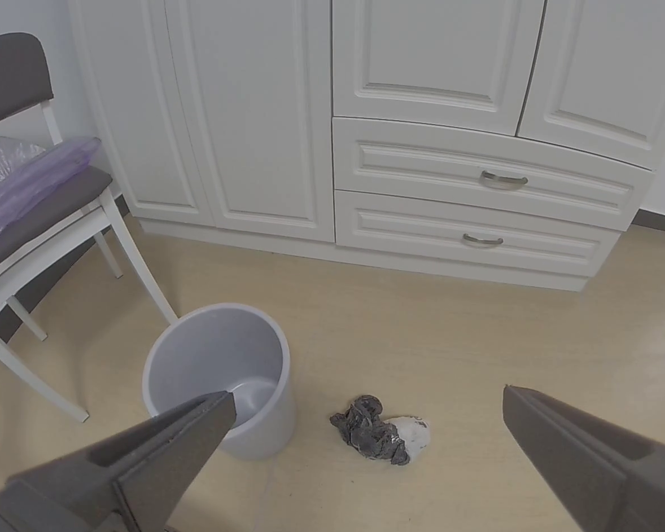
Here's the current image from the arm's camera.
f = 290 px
Question: Which object, the spot at pixel (217, 187) or the spot at pixel (316, 457), has more distance to the camera?
Answer: the spot at pixel (217, 187)

Question: I want to know how far the spot at pixel (419, 20) is from the camera.
Answer: 41.7cm

Question: How long would a straight line from the spot at pixel (253, 413) to the spot at pixel (217, 187) be?
Answer: 60.3cm

Question: Which is closer: the spot at pixel (350, 298), the spot at pixel (420, 373)?
Answer: the spot at pixel (420, 373)

Question: what is distance of the spot at pixel (124, 298) to the camera
Answer: 82.1cm

Question: The spot at pixel (253, 413): less than 25cm from camera?
Answer: no

Question: Roughly how far is the spot at pixel (316, 457) from the spot at pixel (419, 20) in the actual scene?
Answer: 84.3cm

